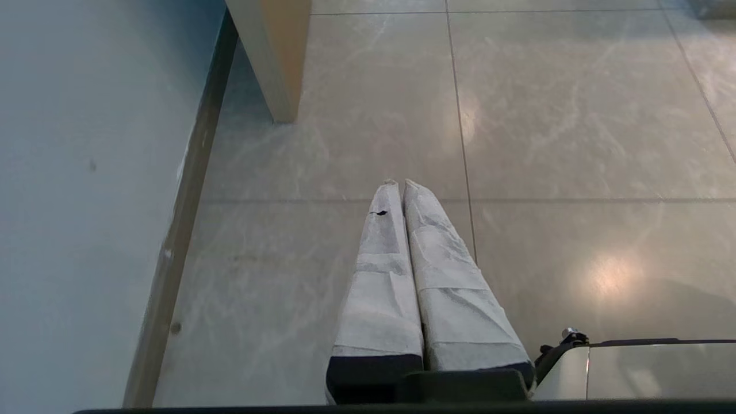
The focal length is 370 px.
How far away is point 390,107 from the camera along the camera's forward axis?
94.6cm

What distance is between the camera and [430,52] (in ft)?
3.366

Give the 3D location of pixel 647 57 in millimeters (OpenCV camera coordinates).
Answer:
(754, -420, 996)

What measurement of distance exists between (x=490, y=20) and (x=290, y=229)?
82.9 cm

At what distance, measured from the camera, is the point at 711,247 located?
0.765 meters

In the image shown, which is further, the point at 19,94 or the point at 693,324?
the point at 693,324

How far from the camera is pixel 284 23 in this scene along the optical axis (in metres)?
0.808

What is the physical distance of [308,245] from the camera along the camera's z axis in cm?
79.2

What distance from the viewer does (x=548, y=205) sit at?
816 mm

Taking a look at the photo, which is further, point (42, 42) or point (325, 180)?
point (325, 180)

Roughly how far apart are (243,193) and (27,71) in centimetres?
43.9

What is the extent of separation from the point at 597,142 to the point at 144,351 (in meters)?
1.046

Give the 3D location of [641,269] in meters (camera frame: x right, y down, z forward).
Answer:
(0.553, 0.113, 0.749)

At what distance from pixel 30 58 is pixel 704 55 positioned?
1.435 m

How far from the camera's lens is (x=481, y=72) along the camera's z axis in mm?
990

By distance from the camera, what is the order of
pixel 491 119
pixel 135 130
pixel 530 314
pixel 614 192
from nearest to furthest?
pixel 135 130 → pixel 530 314 → pixel 614 192 → pixel 491 119

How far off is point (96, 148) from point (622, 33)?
1.287m

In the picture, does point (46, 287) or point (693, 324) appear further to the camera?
point (693, 324)

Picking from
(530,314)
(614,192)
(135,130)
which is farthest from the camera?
(614,192)

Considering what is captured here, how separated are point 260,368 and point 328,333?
137mm

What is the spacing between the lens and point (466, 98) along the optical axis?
3.124 feet

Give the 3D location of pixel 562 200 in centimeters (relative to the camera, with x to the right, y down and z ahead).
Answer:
(42.8, -2.8, 82.1)

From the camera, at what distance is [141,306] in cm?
65.6
